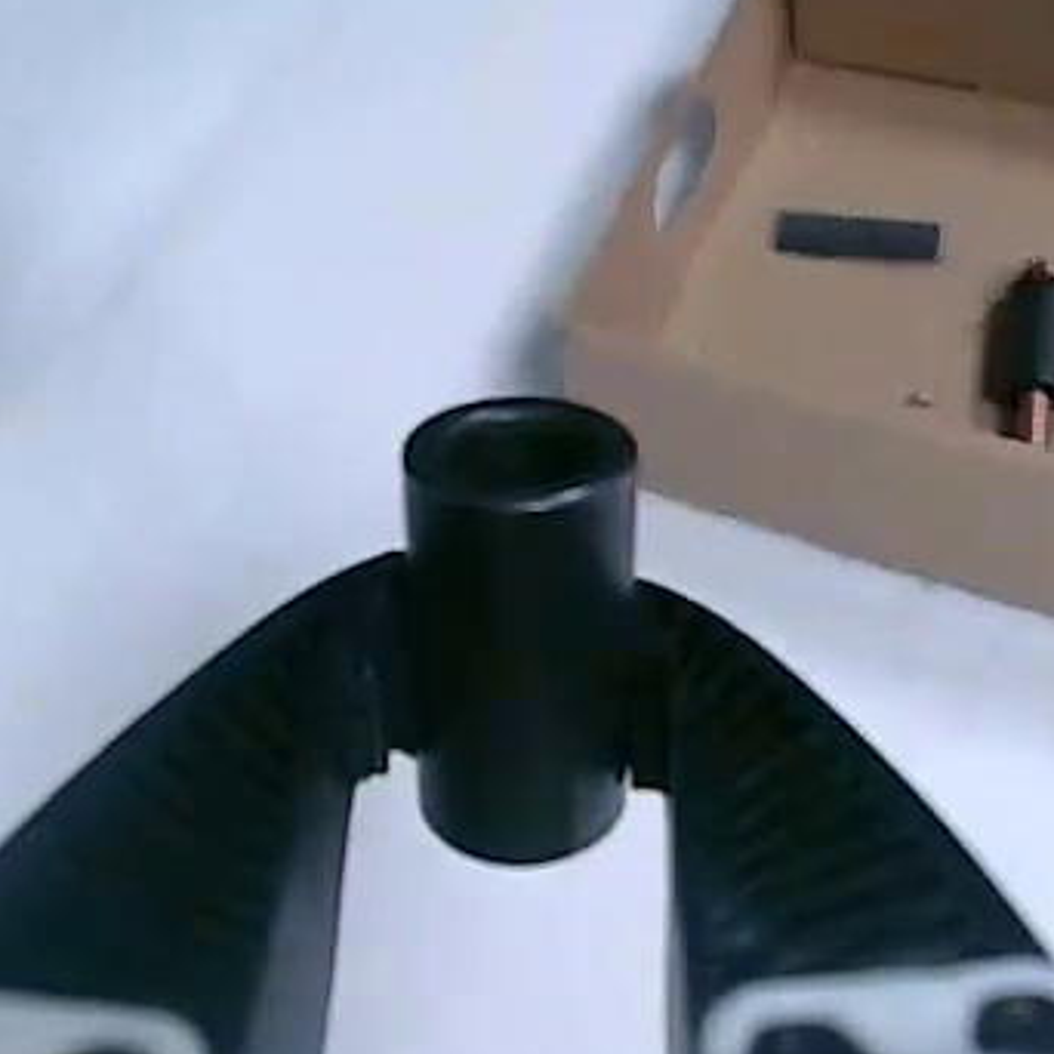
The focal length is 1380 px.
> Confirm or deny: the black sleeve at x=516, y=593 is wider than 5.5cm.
No.
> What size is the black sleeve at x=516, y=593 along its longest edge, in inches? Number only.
1.8
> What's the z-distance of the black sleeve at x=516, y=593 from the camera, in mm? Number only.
127
